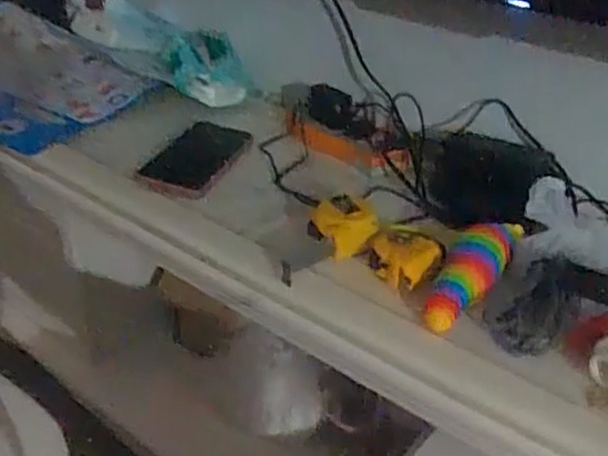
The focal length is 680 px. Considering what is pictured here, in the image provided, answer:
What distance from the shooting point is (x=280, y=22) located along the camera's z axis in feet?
2.815

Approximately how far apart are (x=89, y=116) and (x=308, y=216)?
0.378 m

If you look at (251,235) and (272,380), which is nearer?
(251,235)

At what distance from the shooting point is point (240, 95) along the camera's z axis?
88.5cm

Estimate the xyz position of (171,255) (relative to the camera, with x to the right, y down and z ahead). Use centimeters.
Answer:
(-13.0, 2.7, 67.9)

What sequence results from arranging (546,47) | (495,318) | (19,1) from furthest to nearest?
1. (19,1)
2. (546,47)
3. (495,318)

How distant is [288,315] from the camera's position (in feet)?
1.945

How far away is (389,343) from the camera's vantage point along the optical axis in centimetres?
53.7

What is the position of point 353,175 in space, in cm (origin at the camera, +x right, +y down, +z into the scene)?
(5.8, -6.1, 79.3)

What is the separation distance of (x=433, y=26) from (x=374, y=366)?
0.389m

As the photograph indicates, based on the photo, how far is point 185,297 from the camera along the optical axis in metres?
0.901

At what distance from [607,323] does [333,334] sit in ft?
0.712

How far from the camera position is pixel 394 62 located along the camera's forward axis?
858mm

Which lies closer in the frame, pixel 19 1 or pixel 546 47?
pixel 546 47

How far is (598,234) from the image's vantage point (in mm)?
586

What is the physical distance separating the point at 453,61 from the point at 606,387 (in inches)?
16.76

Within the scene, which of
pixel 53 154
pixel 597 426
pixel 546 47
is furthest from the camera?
pixel 53 154

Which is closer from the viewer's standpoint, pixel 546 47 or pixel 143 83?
pixel 546 47

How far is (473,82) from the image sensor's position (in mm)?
787

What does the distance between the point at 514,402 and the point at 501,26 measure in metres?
0.366

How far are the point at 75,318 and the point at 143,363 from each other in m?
0.116

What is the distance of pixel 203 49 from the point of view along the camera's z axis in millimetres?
904

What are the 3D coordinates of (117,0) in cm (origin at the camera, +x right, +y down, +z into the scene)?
(-24.5, -30.1, 92.0)
